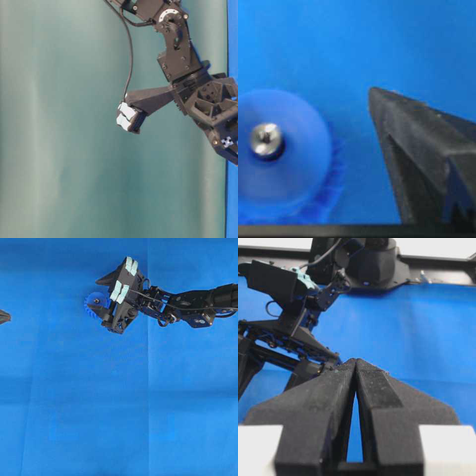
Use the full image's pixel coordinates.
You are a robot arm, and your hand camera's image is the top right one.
Is the shaft seen at (266, 141) small enough across to fit a 3 centimetres opening? Write 1 for yes and 0 for no.
Answer: 1
Where along the depth axis is the small gear seen at (270, 154), counting from the camera? Give it in cm.
Answer: about 15.4 centimetres
Along the viewing direction, how far away is the shaft seen at (266, 141)? Give it in cm.
Answer: about 15.6 centimetres
How far are the shaft seen at (266, 141) and the small gear seen at (270, 154) from each other? Give it in cm.
Answer: about 0.5 centimetres
